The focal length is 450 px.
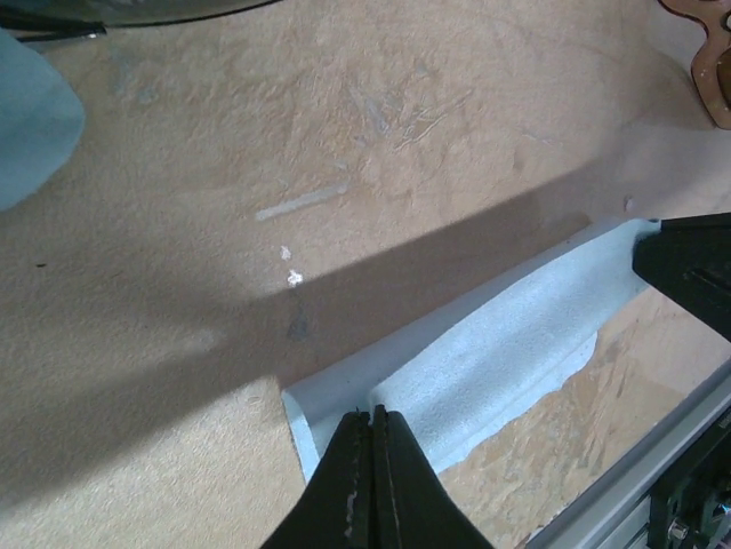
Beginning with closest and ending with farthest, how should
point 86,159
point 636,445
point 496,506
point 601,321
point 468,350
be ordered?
1. point 86,159
2. point 468,350
3. point 601,321
4. point 496,506
5. point 636,445

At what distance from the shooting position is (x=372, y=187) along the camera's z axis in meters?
0.118

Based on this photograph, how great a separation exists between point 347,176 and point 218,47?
4.0 centimetres

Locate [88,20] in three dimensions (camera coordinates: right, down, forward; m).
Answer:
(-0.049, -0.045, 0.077)

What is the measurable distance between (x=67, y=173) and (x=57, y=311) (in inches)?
1.04

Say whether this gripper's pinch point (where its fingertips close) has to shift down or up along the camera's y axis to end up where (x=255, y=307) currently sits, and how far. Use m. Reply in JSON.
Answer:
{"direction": "up", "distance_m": 0.026}

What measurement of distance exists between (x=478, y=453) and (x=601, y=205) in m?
0.109

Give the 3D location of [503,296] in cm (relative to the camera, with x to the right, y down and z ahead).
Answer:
(3.9, 0.6, 12.7)

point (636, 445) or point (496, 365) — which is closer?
point (496, 365)

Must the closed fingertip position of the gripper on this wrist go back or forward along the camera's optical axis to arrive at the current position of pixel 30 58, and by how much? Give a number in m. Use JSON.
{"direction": "back", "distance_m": 0.022}

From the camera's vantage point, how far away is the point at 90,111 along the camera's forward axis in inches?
3.19

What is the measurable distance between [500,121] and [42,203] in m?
0.121

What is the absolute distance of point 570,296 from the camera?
139 millimetres

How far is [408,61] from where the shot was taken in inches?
4.54

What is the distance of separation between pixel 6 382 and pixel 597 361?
21.4 cm

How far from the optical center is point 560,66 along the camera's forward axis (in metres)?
0.148

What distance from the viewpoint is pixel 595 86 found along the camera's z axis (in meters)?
0.160

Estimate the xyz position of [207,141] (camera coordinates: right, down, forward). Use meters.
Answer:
(-0.033, -0.028, 0.093)

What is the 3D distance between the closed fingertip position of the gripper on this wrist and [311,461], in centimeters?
3.7

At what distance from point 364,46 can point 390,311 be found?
0.230 ft

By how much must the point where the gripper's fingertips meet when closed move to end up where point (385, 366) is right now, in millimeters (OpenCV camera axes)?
(3, -11, 15)

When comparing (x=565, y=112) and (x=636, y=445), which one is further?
(x=636, y=445)

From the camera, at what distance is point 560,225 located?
0.167 m

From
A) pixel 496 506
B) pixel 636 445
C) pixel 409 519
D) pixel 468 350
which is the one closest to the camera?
pixel 409 519

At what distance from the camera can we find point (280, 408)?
11.7cm

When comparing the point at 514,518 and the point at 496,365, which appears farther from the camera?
the point at 514,518

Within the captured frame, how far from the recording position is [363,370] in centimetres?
11.4
